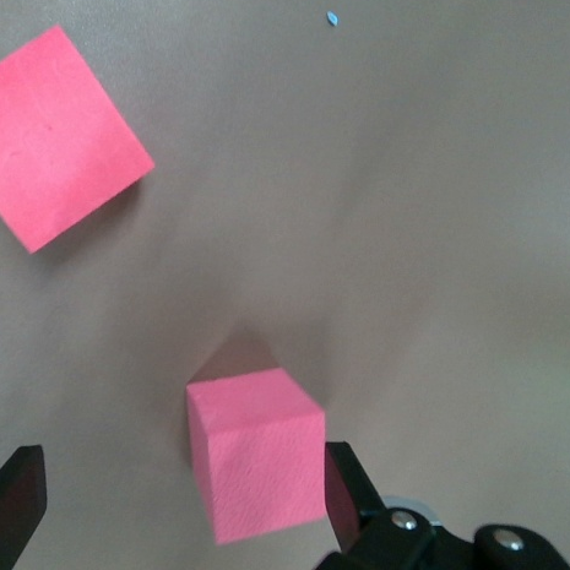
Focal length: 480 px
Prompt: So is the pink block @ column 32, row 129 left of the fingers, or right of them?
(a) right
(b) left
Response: b

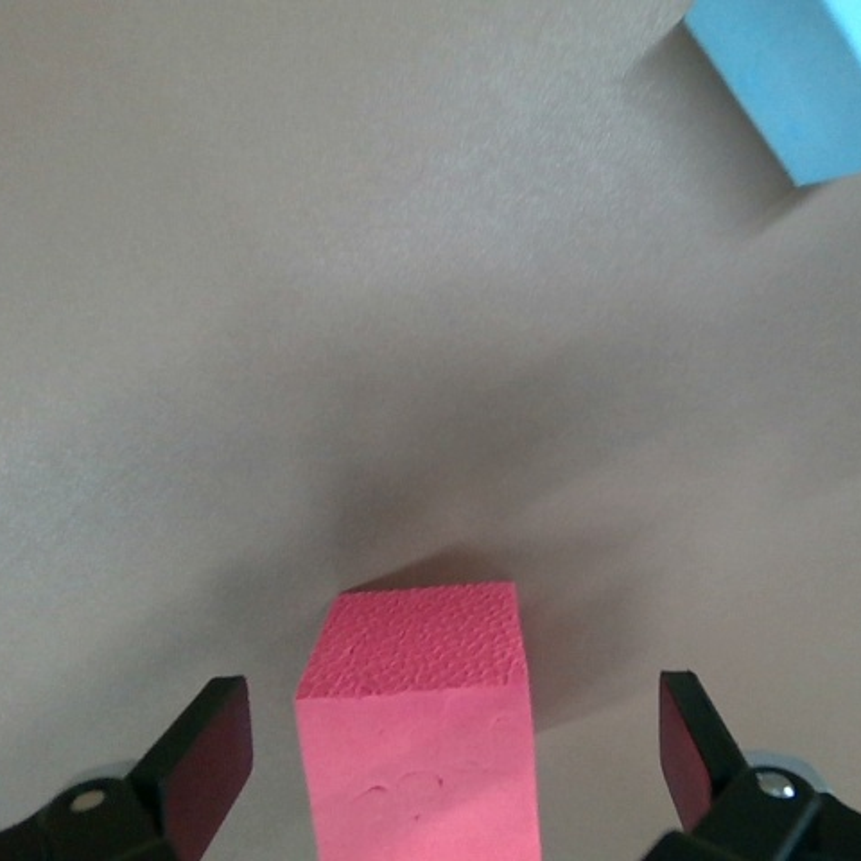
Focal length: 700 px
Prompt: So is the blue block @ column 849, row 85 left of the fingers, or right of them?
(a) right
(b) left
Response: a

